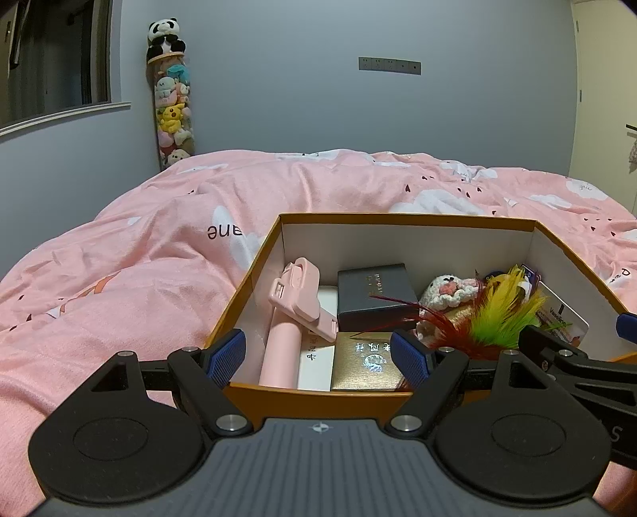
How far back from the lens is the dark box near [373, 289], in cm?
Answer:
28.6
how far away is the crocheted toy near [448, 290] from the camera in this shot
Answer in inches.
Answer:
9.4
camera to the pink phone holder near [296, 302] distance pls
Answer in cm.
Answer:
24.0
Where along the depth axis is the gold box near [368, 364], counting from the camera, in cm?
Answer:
19.5
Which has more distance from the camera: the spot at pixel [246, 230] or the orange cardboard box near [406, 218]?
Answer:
spot at pixel [246, 230]
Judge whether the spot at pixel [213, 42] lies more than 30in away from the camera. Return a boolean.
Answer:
True
